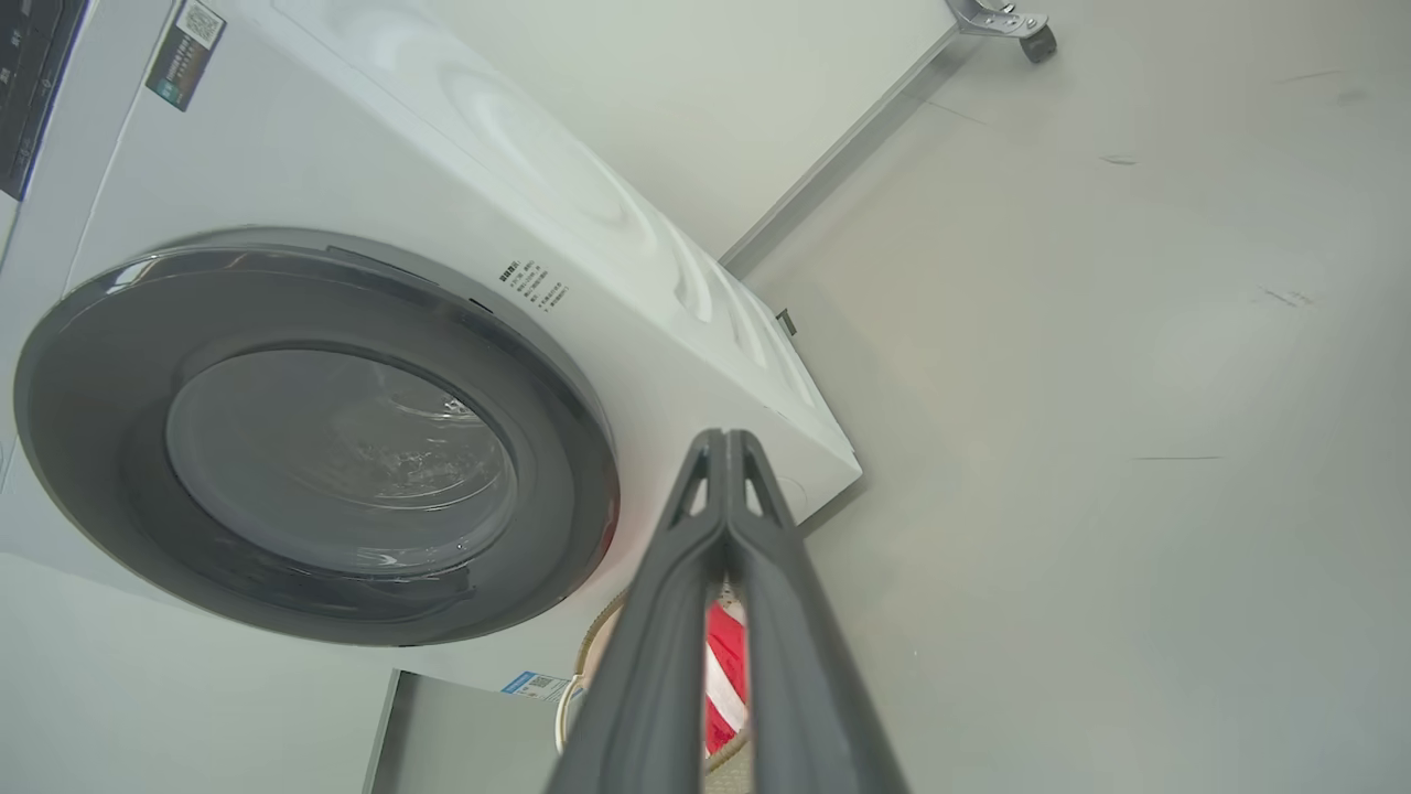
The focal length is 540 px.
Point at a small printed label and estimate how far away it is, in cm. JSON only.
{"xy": [526, 277], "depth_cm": 42.6}
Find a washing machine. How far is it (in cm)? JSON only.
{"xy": [379, 349], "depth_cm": 41.4}
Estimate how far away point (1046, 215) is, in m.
0.655
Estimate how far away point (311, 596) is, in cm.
58.7
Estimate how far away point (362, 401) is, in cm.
50.3
